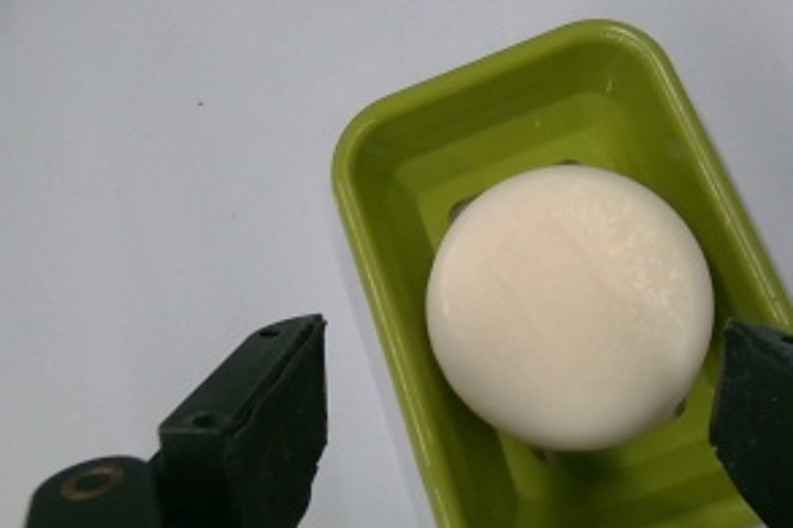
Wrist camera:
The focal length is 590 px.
[request] Tell me how wide the round white soap at x=567, y=307 is. Report lengths in centimetres.
[reply] I'd put it at 6.2 cm.
[request] farther from camera: the green soap dish at x=396, y=188 or the round white soap at x=567, y=307?
[reply] It would be the green soap dish.
